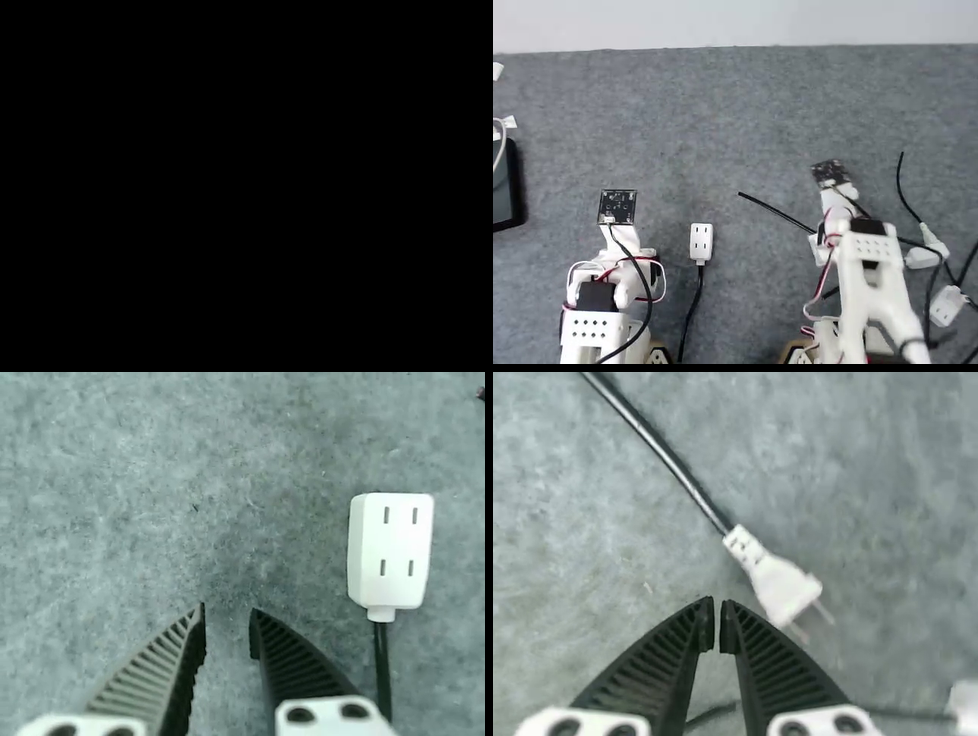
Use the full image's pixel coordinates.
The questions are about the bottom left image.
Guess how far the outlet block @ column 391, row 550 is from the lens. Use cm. 13.2cm
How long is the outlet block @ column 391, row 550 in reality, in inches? 1.7in
